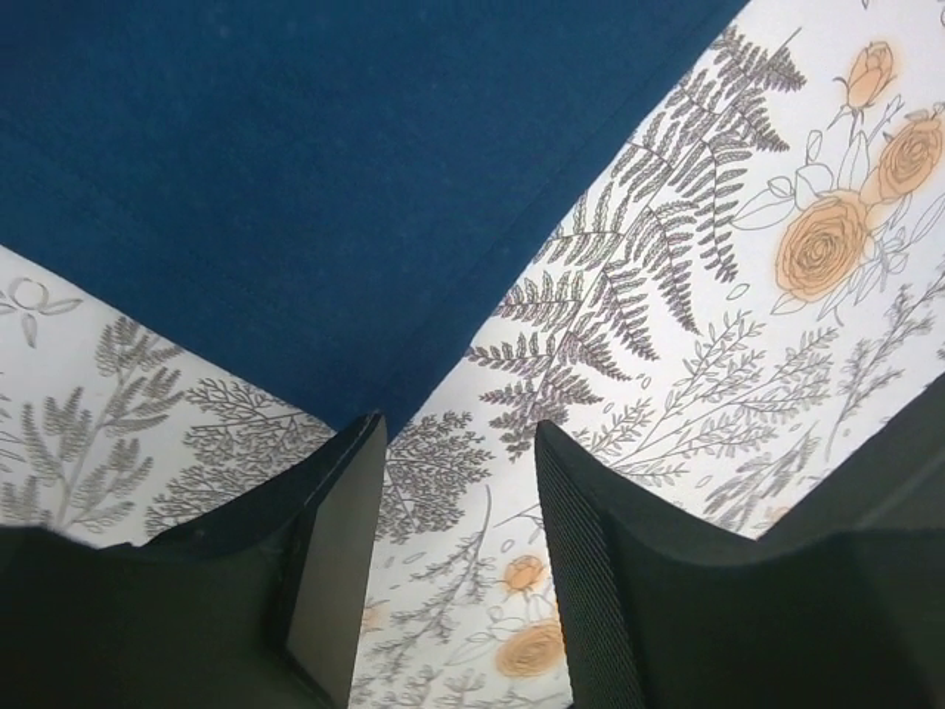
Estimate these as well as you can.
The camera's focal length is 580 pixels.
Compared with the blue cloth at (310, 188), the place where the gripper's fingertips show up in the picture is lower.
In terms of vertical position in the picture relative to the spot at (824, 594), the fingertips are further up.
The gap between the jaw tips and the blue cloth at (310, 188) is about 7.4 centimeters.
